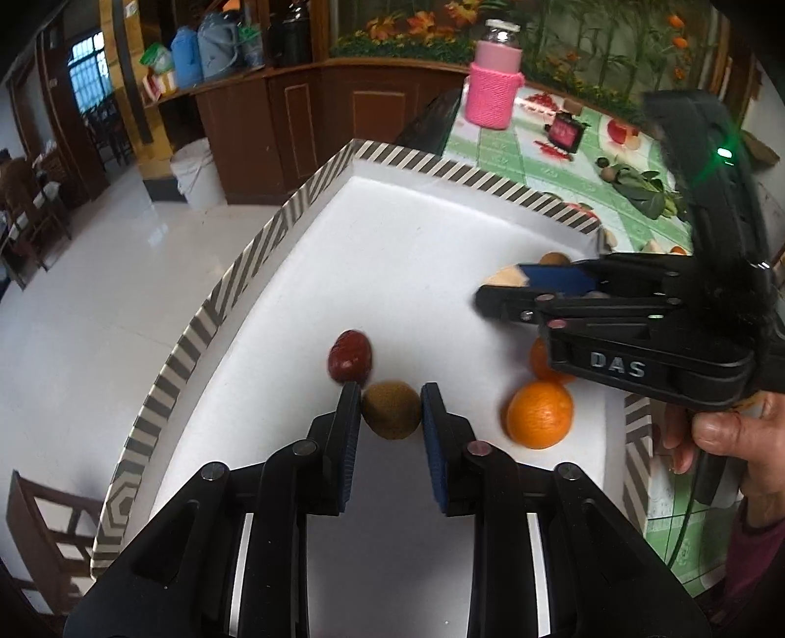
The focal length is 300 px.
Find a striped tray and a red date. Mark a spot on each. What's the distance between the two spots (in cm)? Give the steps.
Striped tray: at (255, 275), depth ~ 15.2 cm
Red date: at (350, 356), depth ~ 13.4 cm
Offset across the image ~ 6.8 cm
Depth offset = 15.2 - 13.4 = 1.8 cm
Distance = sqrt(offset across the image**2 + depth offset**2) = sqrt(6.8**2 + 1.8**2) = 7.0 cm
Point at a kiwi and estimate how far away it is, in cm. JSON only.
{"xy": [391, 410], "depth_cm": 11.4}
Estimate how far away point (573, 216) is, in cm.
20.5
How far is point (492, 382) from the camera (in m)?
0.151
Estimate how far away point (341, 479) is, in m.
0.072
